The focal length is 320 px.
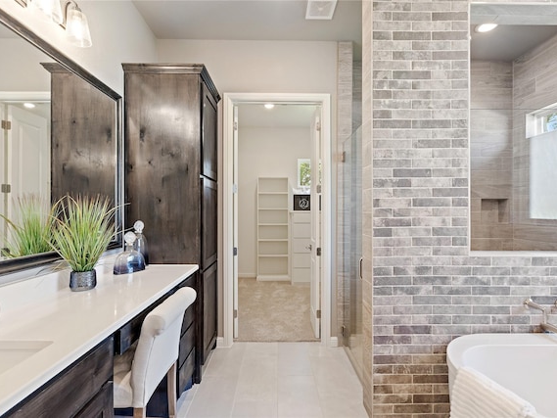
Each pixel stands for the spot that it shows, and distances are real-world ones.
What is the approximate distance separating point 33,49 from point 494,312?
2.79 meters

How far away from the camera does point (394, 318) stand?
1848 millimetres

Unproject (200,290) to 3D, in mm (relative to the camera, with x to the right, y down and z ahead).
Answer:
(-579, 601, 2350)

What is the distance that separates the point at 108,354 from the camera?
1.15 meters

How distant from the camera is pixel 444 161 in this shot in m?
1.85

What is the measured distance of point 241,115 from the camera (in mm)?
5021

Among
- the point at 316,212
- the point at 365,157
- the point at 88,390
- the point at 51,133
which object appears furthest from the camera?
the point at 316,212

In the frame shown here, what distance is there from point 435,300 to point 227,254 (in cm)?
177

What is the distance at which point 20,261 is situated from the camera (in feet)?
4.59

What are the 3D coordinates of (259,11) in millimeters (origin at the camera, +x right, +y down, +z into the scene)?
(-150, -1594, 2563)

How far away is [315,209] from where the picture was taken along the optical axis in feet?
10.2

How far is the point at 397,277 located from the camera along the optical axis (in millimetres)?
1848

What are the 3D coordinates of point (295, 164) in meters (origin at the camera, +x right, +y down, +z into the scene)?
(0.30, -0.80, 5.76)

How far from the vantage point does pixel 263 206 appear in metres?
5.72

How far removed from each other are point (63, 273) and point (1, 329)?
0.56 meters

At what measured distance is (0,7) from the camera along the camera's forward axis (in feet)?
4.28

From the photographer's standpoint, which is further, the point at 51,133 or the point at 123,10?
the point at 123,10

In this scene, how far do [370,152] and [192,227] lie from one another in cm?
132

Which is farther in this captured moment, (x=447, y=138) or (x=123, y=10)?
(x=123, y=10)

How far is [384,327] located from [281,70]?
238 cm

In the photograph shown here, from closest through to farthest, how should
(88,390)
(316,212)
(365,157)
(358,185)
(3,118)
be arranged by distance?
(88,390)
(3,118)
(365,157)
(358,185)
(316,212)

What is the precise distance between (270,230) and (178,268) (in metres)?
3.60

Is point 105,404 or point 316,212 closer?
point 105,404
